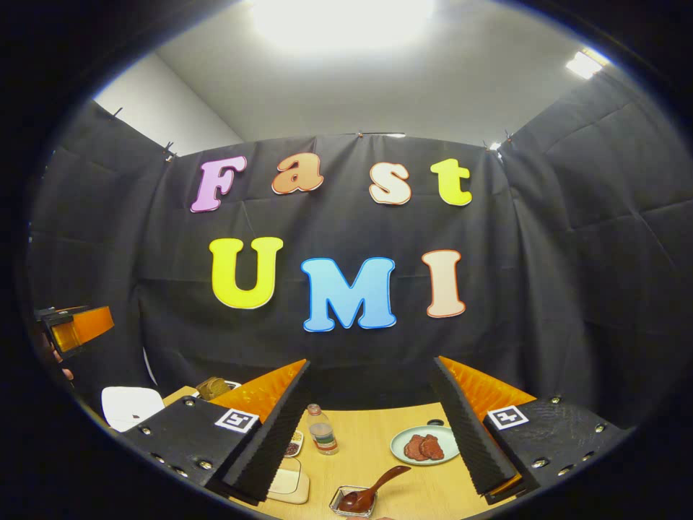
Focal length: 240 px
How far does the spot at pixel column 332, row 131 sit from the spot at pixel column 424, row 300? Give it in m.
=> about 2.409 metres
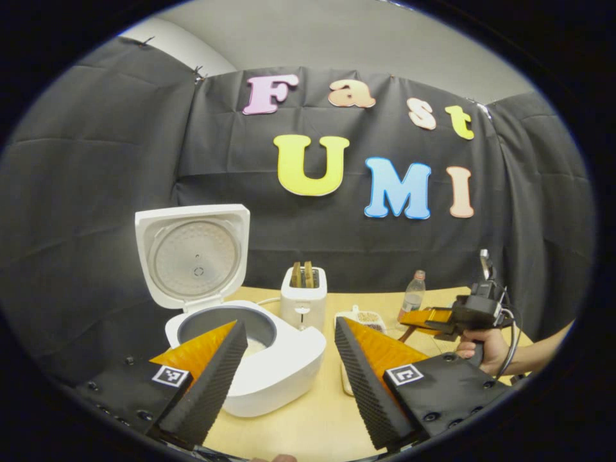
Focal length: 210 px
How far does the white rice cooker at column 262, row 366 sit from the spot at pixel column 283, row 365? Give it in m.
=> about 0.035 metres
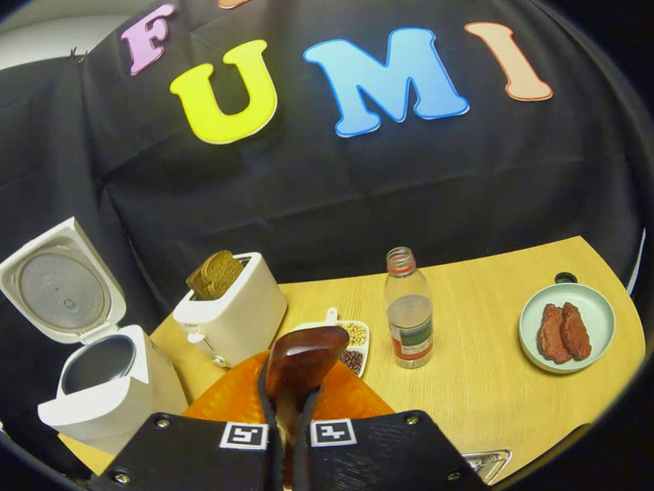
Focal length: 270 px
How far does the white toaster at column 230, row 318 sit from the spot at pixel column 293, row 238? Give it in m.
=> about 0.381 metres
